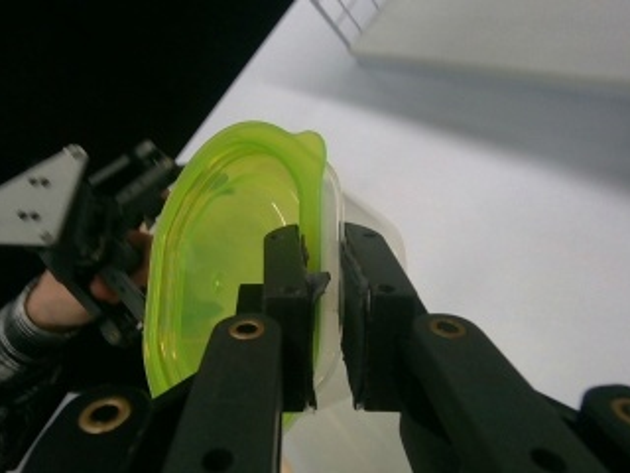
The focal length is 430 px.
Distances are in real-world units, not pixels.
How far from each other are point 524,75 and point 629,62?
0.157 ft

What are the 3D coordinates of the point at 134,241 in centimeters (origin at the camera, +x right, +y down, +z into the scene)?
(-13.6, 0.4, 31.3)

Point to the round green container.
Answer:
(231, 267)

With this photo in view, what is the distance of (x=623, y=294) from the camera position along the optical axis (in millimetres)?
178

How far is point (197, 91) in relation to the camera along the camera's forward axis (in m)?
1.14

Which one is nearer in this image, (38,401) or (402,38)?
(402,38)

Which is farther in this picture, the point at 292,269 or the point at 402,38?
the point at 402,38

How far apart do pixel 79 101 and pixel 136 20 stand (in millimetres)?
241

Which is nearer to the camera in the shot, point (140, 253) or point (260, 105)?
point (140, 253)

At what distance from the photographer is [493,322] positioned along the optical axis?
20.4 cm

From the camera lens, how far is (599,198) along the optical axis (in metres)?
0.20

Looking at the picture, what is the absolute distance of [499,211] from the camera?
22.8 cm

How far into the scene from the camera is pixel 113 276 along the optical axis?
282 millimetres

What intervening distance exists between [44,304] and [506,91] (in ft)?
1.23

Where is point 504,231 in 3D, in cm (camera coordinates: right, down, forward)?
(9.4, -0.2, 22.1)

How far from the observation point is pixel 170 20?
1.03 meters

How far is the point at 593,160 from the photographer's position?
0.21 m

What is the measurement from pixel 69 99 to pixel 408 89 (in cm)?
98.3
